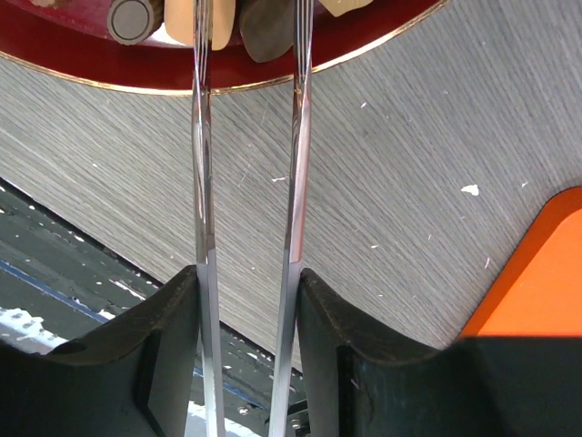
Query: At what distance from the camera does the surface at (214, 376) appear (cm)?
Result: 14.1 centimetres
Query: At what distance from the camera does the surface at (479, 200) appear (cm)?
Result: 23.1 centimetres
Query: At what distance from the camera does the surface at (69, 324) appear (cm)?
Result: 28.7 centimetres
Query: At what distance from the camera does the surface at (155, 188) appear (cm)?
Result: 21.5 centimetres
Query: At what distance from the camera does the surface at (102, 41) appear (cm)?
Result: 15.6 centimetres
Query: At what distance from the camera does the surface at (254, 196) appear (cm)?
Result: 22.1 centimetres
